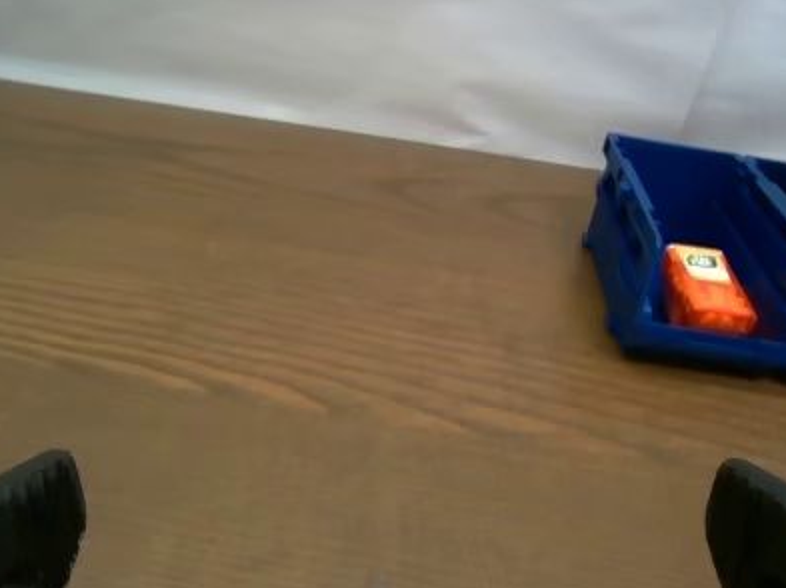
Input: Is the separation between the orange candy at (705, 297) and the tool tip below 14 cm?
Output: Nope
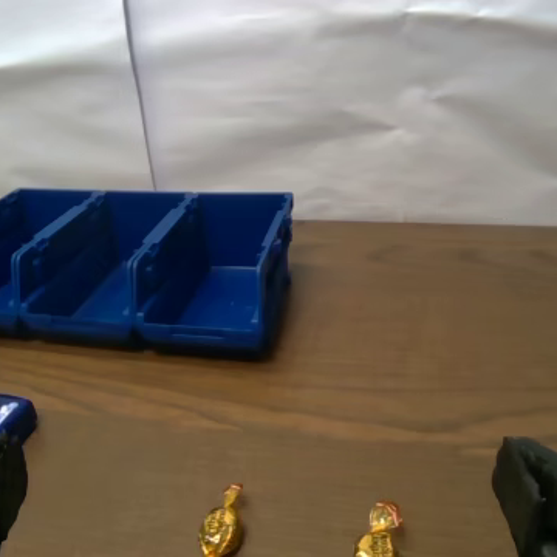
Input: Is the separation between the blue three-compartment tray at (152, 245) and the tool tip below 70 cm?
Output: Yep
